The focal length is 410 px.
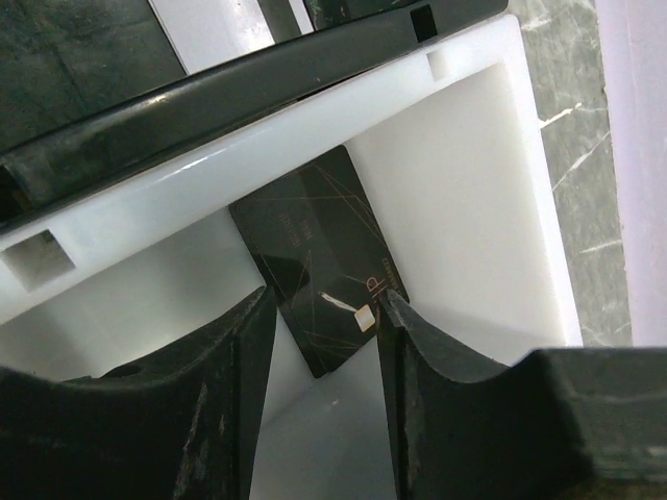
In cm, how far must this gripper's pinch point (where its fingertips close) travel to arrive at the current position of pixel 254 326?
3.8

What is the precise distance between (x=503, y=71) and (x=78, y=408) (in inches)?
4.62

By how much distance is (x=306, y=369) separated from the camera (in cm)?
17.6

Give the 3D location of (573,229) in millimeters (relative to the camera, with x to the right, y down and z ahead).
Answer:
(167, -12, 293)

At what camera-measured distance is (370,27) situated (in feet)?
0.283

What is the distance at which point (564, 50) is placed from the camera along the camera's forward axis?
0.263m

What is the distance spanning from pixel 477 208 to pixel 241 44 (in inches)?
3.95

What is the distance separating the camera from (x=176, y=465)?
2.58 inches

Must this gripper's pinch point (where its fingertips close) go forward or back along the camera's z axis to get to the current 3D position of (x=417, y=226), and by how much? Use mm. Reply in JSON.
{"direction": "forward", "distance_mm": 20}

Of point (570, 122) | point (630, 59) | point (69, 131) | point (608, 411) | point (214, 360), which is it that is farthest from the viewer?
point (630, 59)

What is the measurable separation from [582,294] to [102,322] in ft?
1.035

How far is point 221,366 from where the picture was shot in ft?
0.286

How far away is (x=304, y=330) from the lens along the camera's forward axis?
6.77 inches

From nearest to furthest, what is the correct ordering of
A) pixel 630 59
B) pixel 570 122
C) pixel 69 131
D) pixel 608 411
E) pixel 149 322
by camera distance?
pixel 608 411, pixel 69 131, pixel 149 322, pixel 570 122, pixel 630 59

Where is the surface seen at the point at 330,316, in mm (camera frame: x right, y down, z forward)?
(-5, 30, 178)

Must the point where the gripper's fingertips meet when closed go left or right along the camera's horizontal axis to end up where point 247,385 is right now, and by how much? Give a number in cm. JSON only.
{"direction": "left", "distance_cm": 2.2}

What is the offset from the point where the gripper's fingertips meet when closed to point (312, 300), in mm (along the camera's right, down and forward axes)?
(-9, 6, 23)

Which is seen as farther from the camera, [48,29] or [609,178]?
[609,178]

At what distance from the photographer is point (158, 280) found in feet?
0.452

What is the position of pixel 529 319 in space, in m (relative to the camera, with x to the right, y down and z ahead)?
(0.070, 0.027, 0.152)

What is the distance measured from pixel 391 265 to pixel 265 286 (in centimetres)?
6.8

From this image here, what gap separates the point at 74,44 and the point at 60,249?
8.9cm

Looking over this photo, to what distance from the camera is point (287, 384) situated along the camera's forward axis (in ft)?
0.559

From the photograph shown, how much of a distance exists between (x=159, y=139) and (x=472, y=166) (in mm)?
98

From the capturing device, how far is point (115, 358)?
5.24 inches

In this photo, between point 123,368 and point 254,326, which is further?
point 254,326

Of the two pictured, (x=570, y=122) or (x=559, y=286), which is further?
(x=570, y=122)
